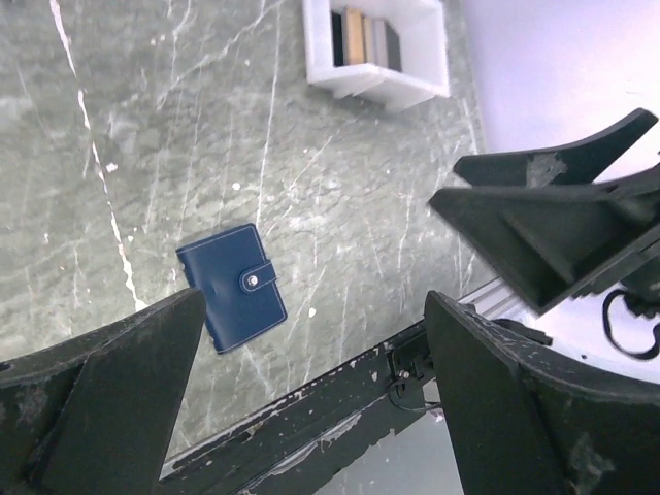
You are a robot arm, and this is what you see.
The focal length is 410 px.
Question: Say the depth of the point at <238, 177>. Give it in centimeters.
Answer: 40.4 centimeters

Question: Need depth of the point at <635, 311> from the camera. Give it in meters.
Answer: 0.236 meters

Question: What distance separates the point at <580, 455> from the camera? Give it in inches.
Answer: 2.6 inches

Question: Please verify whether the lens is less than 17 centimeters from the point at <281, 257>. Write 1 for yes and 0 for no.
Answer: 0

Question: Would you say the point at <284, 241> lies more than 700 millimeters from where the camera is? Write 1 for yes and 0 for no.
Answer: 0

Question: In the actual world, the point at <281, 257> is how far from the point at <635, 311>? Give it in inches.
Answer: 12.0 inches

